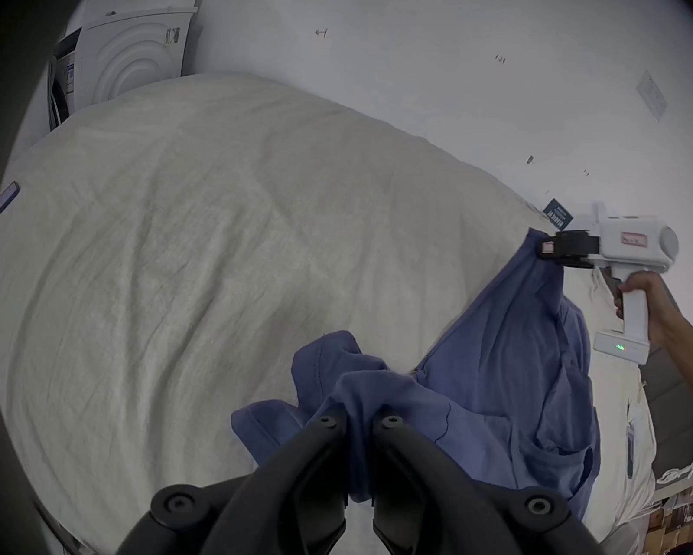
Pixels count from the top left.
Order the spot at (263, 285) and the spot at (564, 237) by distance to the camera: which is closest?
spot at (263, 285)

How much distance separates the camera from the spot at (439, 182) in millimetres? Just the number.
516

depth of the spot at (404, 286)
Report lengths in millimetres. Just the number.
268

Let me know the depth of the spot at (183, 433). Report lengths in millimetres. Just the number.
120

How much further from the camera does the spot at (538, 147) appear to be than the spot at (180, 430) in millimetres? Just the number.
606

